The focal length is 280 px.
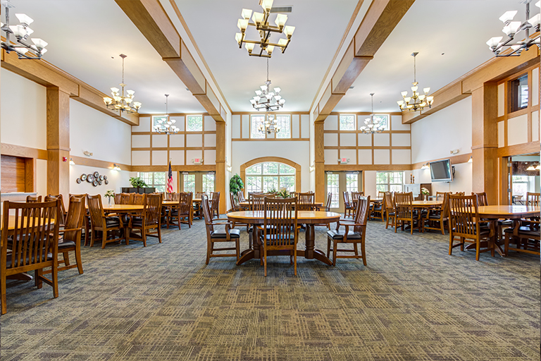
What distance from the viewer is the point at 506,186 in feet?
25.6

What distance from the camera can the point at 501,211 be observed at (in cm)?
454

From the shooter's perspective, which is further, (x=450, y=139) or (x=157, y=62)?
(x=450, y=139)

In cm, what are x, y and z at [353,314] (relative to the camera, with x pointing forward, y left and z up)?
(276, -81, -131)

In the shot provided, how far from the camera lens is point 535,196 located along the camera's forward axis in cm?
671

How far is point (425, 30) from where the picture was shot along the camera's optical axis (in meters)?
6.18

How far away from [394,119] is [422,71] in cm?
474

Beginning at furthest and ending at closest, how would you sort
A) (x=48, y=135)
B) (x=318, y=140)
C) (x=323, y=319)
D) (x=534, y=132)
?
(x=318, y=140) → (x=48, y=135) → (x=534, y=132) → (x=323, y=319)

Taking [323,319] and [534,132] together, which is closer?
[323,319]

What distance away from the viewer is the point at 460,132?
9453mm

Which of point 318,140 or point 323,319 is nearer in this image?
point 323,319

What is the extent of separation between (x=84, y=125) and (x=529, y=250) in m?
12.4

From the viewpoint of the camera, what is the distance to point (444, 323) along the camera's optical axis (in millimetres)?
2586

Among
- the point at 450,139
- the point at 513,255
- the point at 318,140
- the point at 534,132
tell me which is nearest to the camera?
the point at 513,255

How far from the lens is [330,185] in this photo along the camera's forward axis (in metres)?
13.2

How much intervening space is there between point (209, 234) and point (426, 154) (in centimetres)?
1049

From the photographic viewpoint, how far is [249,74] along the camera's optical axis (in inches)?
345

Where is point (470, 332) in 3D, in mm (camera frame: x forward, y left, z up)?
(2441, -1729, -1315)

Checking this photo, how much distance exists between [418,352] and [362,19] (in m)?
5.52

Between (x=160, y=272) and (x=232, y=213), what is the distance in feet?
4.41

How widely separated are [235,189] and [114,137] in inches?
217

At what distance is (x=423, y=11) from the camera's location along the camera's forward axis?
18.1 feet

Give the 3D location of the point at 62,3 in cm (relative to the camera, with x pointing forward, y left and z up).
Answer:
(527, 389, 330)
